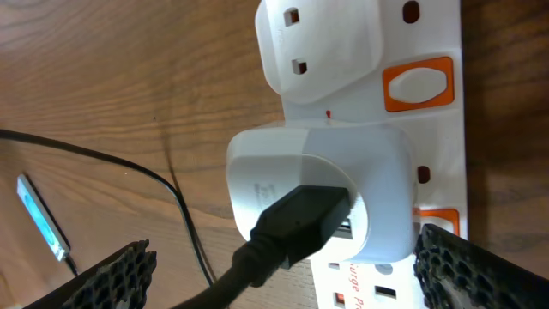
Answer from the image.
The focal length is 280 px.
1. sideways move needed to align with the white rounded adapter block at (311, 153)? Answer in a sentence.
Taken left-right from the claw, the white rounded adapter block at (311, 153) is located 0.012 m to the right.
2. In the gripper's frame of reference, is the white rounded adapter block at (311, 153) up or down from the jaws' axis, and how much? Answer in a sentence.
In the gripper's own frame, the white rounded adapter block at (311, 153)'s up/down displacement from the approach line is 0.036 m up.
